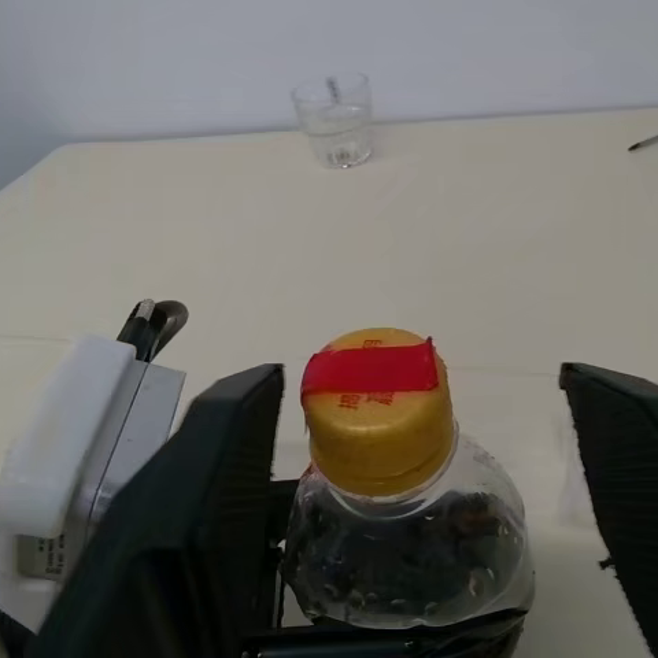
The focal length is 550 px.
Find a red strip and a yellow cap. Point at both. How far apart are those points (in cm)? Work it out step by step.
Red strip: pixel (369, 369), depth ≈ 10.3 cm
Yellow cap: pixel (379, 444), depth ≈ 9.4 cm
Gap in the image plane ≈ 1.2 cm
Depth gap = 10.3 - 9.4 = 0.9 cm
Straight-line distance = sqrt(gap in the image plane^2 + depth gap^2) = sqrt(1.2^2 + 0.9^2) = 1.5 cm
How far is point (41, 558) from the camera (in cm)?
10.4
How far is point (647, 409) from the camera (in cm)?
7.5
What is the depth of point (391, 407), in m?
0.096
